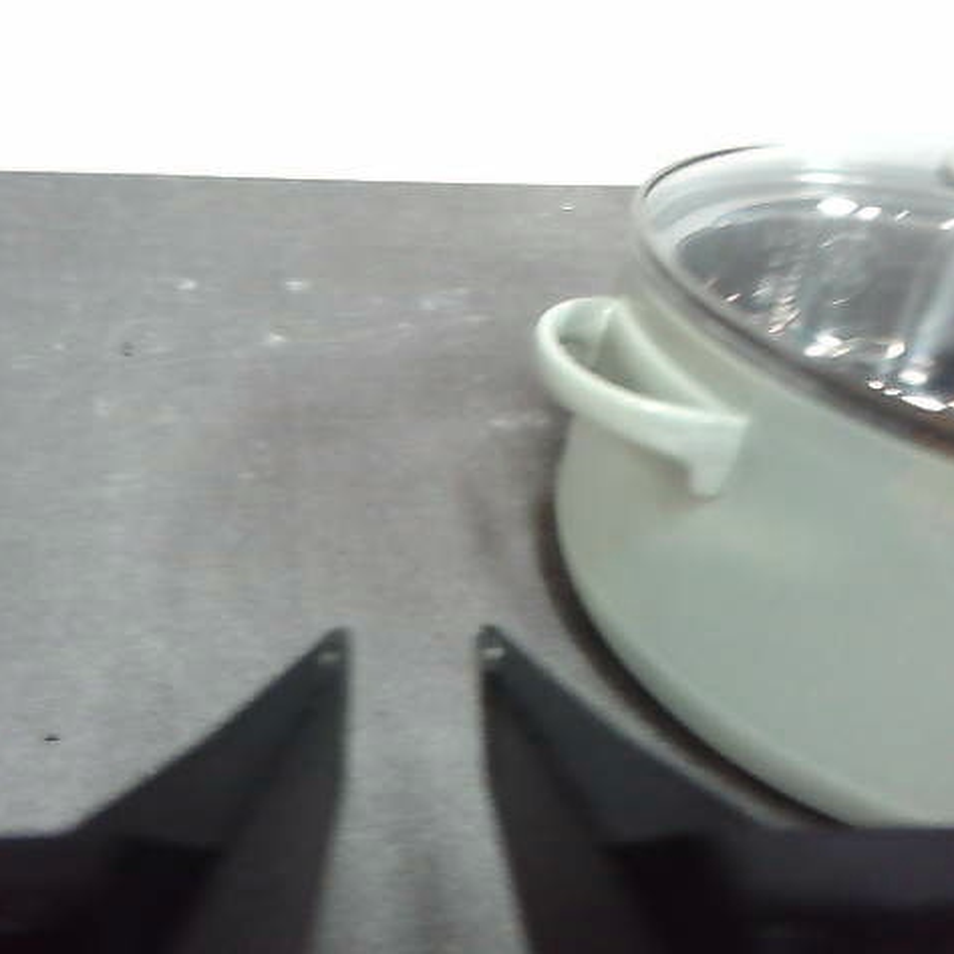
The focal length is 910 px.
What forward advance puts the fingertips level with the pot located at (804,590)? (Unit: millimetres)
89 millimetres
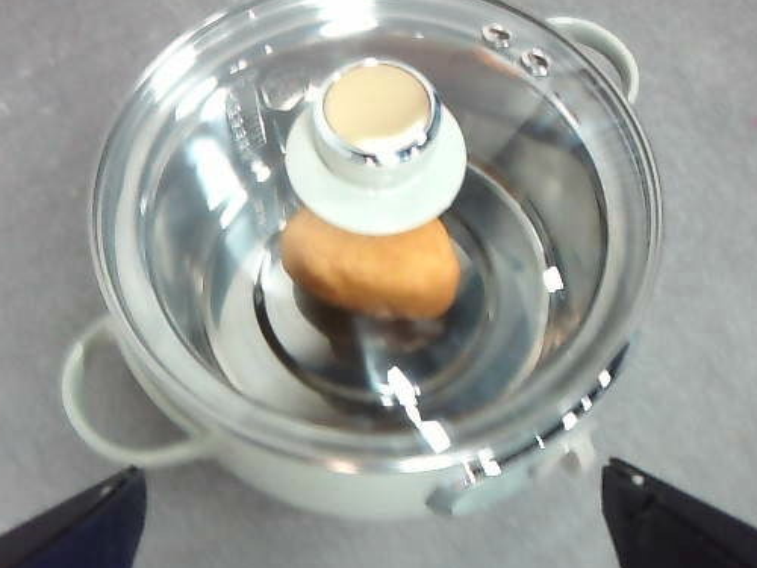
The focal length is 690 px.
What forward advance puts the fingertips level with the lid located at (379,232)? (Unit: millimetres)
151 millimetres
